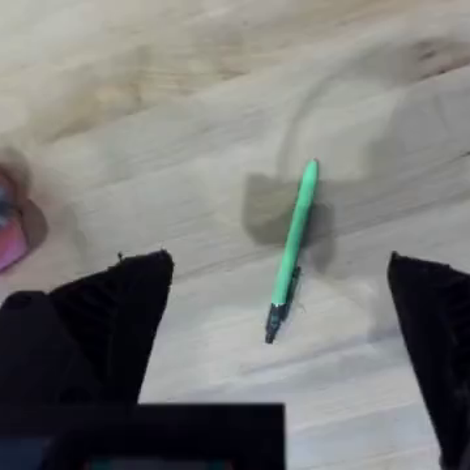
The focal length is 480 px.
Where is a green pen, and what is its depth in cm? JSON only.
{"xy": [290, 272], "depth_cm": 36.4}
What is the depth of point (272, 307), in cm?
37.1
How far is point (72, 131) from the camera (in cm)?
37.8
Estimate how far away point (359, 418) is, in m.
0.39
